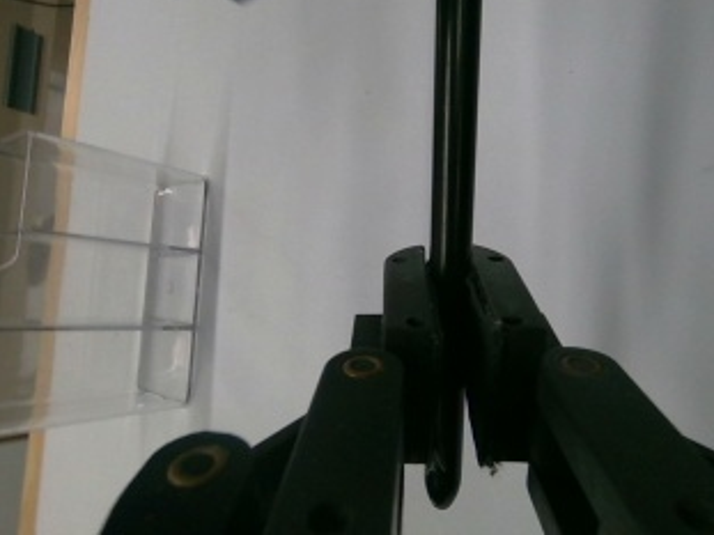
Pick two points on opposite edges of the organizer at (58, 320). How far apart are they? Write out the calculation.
Physical size ≈ 12.2 cm
Edges: (46, 422), (69, 143)
Apparent size = sqrt((69 - 46)^2 + (422 - 143)^2) = 280 px
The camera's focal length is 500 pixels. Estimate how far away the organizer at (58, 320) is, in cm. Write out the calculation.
Distance = focal length * physical size / apparent size = 500 * 12.2 / 280 = 21.8 cm
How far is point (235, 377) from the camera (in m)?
0.247
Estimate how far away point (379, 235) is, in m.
0.200
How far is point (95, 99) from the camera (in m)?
0.383
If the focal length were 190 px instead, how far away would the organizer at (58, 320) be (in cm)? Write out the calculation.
Distance = focal length * physical size / apparent size = 190 * 12.2 / 280 = 8.3 cm
